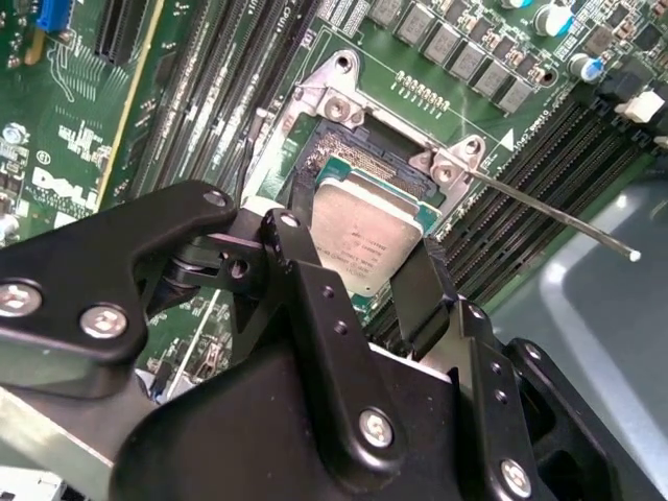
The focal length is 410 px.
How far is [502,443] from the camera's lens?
0.241 ft

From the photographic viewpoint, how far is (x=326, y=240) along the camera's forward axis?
0.148m

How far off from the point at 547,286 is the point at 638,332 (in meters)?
0.043

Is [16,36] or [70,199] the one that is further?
[70,199]

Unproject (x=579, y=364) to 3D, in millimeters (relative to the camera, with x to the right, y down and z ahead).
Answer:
(90, 42, 149)

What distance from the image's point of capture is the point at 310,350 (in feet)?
0.241

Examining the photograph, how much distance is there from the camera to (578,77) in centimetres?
13.9

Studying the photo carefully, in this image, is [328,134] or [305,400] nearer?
[305,400]

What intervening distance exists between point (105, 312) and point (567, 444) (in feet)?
0.323

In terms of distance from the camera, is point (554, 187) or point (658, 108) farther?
point (554, 187)

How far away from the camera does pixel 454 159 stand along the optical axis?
150 millimetres

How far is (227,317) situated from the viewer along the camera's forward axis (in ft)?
0.666

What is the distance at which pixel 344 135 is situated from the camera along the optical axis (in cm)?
14.9

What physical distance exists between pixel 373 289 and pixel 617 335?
8.8 centimetres

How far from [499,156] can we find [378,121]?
0.048 metres

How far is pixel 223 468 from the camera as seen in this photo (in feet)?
0.176

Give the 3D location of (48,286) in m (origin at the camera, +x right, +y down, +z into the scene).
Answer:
(-0.043, 0.006, 0.062)
